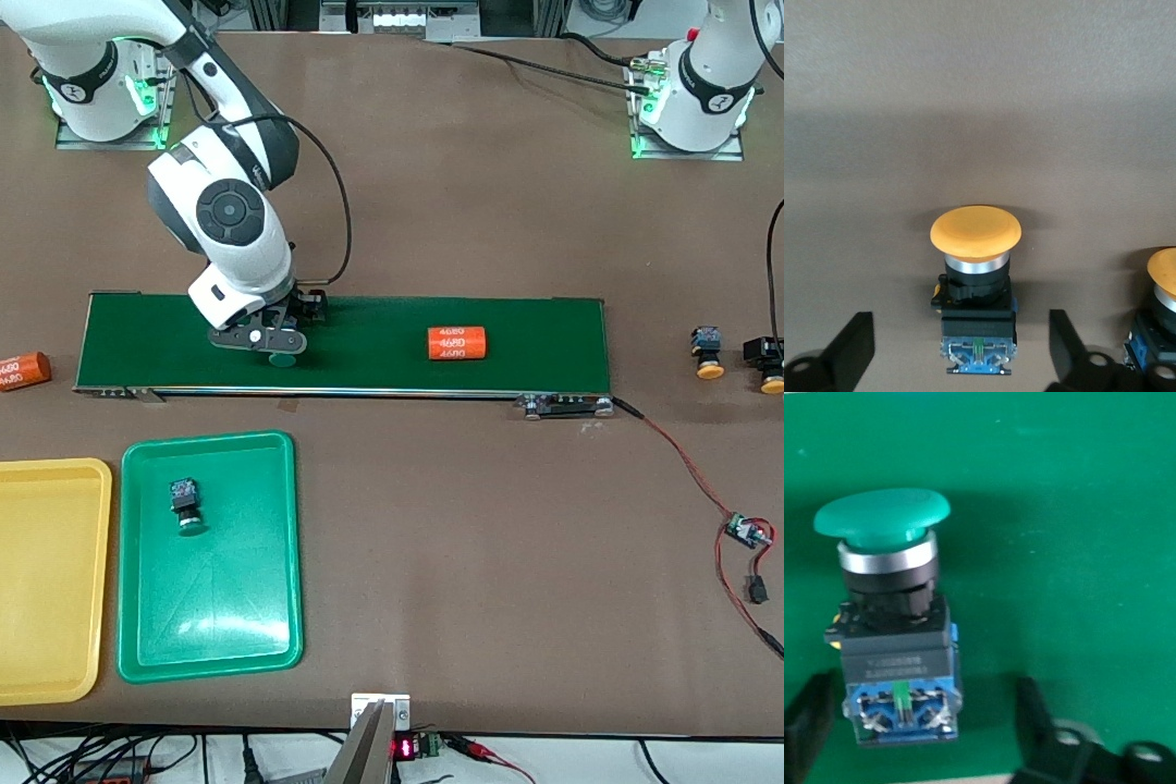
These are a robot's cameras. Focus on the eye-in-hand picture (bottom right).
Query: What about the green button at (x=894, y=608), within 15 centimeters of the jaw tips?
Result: yes
